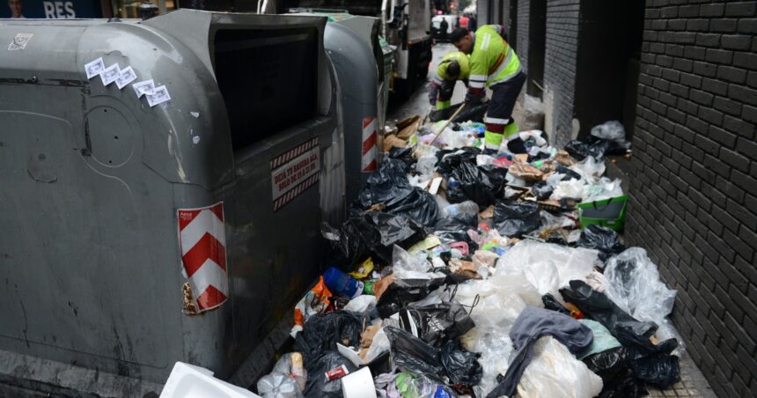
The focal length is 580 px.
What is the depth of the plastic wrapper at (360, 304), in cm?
338.9
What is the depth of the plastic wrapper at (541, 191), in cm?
547.7
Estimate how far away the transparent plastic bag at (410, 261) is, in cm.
378.0
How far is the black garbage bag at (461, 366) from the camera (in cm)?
282.4
